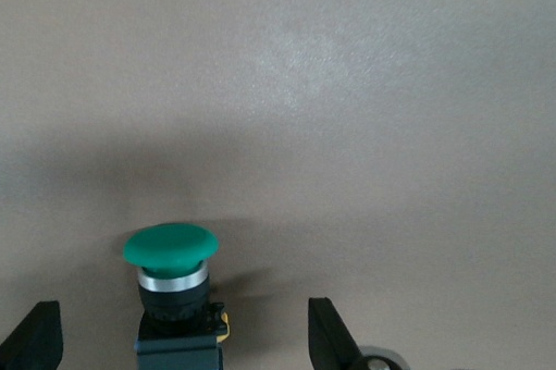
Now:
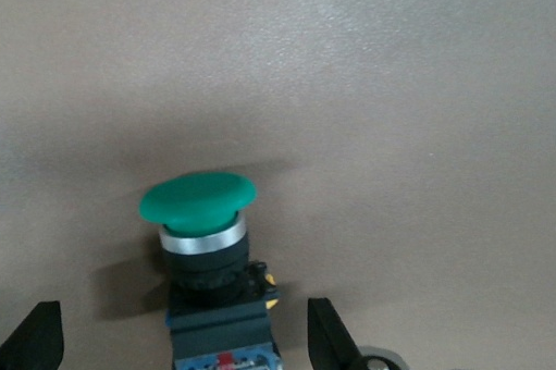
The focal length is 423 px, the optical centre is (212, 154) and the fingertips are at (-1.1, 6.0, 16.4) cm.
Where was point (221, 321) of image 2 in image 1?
[179, 349]
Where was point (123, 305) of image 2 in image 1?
[102, 325]
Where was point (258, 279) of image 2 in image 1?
[214, 316]
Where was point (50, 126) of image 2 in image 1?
[50, 154]
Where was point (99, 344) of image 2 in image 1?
[80, 356]
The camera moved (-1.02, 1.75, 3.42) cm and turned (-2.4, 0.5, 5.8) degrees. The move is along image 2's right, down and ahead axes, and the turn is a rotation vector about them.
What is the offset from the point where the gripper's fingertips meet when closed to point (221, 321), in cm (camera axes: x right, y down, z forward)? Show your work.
Match in image 1: (179, 349)
Lens distortion: small
Corrected for the turn = (179, 349) rotated by (2.4, -0.5, -5.8) degrees = (195, 330)
Parallax in x = 195 − 221 = -26 px
Pixels from centre = 195 − 212 = -17 px
Depth = (focal length × move right − pixels from centre × move ahead) ÷ parallax = (423 × (-1.02) − (-17) × 3.42) ÷ (-26) = (-431.46 − (-58.14)) ÷ (-26) = -373.32 ÷ (-26) = 14.4 cm
Right of the camera = (x − centre x) × depth ÷ focal length = (221 − 212) × 14.4 ÷ 423 = 0.3 cm
Down from the camera = (y − centre y) × depth ÷ focal length = (321 − 154) × 14.4 ÷ 423 = 5.7 cm
From the fingertips = (right, down, depth) − fingertips = (0.3, 5.7, 14.4) − (-1.1, 6.0, 16.4) = (1.4, -0.3, -2.0) cm
Between the fingers? yes
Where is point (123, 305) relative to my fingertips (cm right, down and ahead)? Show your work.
Match in image 1: (102, 325)
Lens distortion: small, but the point shifts too little to triangulate reliably
Depth by eye ≈ 16.2 cm
Right of the camera = (x − centre x) × depth ÷ focal length = (123 − 212) × 16.2 ÷ 423 = -3.4 cm
Down from the camera = (y − centre y) × depth ÷ focal length = (305 − 154) × 16.2 ÷ 423 = 5.8 cm
From the fingertips = (right, down, depth) − fingertips = (-3.4, 5.8, 16.2) − (-1.1, 6.0, 16.4) = (-2.3, -0.2, -0.2) cm
Between the fingers? maybe
